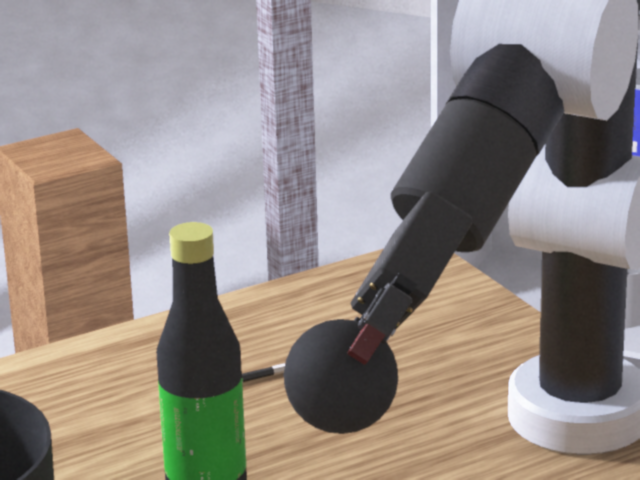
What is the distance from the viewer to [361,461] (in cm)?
154.3

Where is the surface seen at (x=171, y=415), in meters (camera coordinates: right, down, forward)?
(-0.105, 0.125, 1.424)

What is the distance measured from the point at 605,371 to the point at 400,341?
9.06 inches

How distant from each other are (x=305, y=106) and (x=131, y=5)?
1788 millimetres

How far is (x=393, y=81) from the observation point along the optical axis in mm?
4469

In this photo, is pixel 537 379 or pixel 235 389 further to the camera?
pixel 537 379

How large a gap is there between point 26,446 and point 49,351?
250mm

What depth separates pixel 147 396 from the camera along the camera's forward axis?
163.9 centimetres

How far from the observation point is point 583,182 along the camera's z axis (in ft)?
4.801

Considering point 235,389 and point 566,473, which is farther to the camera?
point 566,473

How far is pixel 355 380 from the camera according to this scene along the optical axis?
1134 mm

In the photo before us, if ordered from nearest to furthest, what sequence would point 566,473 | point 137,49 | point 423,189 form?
point 423,189, point 566,473, point 137,49

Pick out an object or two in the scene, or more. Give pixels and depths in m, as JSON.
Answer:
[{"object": "bottle", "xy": [199, 369], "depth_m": 1.399}]

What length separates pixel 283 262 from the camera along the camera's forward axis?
11.062 feet

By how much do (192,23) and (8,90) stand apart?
56.2 cm

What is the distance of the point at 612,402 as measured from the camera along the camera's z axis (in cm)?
154.4

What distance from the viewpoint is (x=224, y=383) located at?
1.411 meters

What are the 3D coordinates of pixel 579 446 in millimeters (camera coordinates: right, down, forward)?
(199, 158, 1535)
